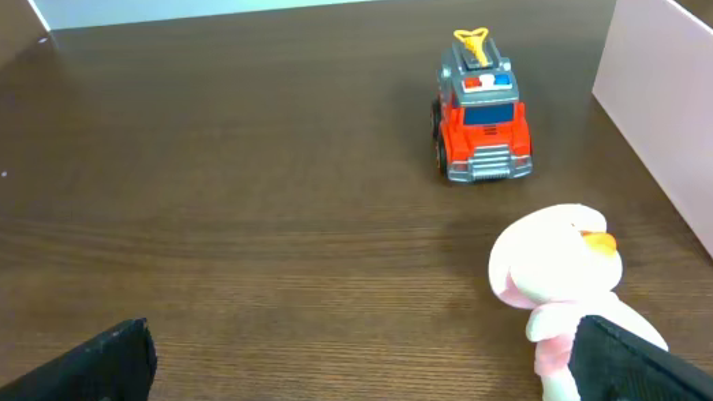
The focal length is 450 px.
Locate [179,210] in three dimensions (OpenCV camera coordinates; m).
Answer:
(-0.134, 0.008, 0.340)

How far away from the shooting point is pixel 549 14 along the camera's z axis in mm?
482

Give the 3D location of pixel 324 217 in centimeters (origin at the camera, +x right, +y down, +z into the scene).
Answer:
(-2.2, 1.2, 31.4)

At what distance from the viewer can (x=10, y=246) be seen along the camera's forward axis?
1.115ft

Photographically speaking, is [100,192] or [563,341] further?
[100,192]

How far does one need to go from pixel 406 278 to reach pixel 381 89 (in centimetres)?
21.6

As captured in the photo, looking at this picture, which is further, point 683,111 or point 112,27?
point 112,27

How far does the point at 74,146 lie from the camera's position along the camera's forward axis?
42.5 centimetres

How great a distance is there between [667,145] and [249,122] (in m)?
0.33

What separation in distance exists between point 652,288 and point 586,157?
0.366 feet

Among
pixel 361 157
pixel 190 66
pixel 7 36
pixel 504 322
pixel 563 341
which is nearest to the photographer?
pixel 563 341

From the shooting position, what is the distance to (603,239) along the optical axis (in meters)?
0.21

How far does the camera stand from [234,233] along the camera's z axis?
0.32 meters

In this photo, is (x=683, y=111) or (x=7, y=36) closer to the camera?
(x=683, y=111)

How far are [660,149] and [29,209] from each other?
477mm

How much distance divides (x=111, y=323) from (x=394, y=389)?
0.585 feet

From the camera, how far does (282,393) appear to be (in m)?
0.23

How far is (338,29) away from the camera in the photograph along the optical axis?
0.53 metres

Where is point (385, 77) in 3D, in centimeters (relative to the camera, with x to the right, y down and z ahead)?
(2.9, -12.3, 43.6)

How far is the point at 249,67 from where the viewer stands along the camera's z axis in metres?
0.49

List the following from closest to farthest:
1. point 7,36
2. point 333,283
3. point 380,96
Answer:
point 333,283, point 380,96, point 7,36

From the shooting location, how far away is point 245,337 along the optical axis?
257mm

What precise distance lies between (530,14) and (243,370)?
468 mm
